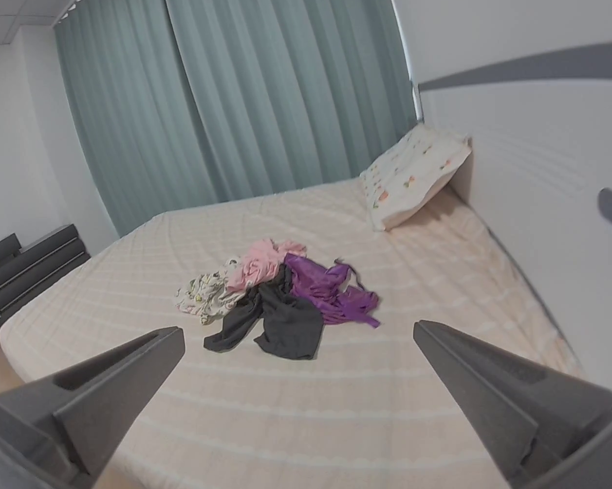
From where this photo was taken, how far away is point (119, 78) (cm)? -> 165.8 cm
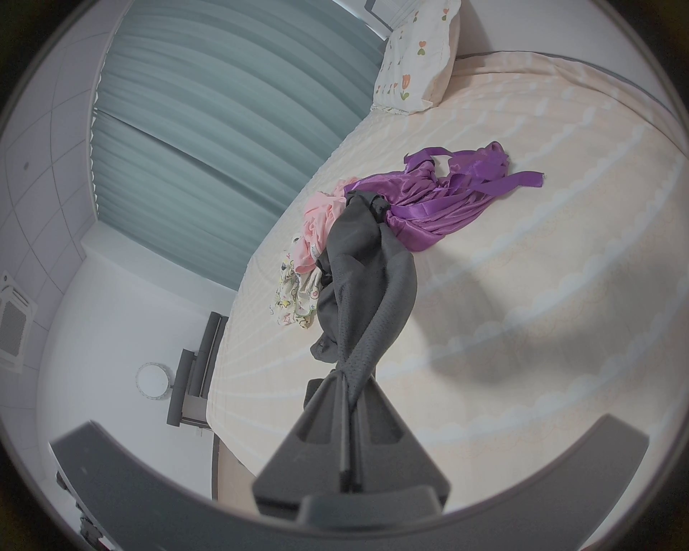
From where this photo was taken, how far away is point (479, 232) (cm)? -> 18.2 cm
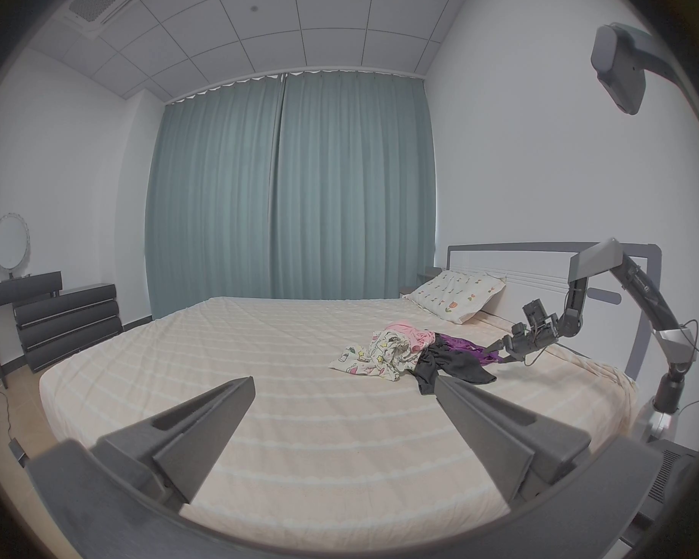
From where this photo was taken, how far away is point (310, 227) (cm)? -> 182.7 cm
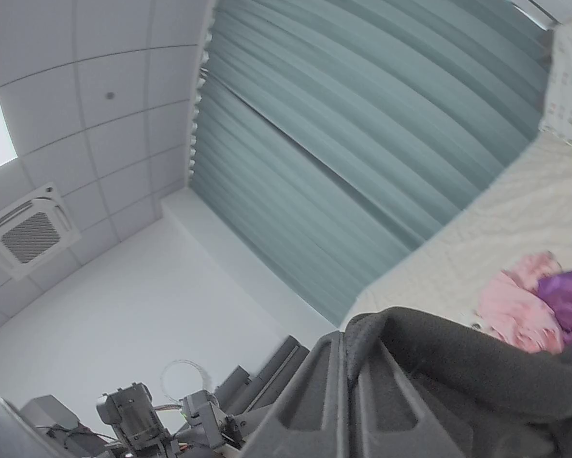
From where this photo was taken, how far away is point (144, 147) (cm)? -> 251.7 cm
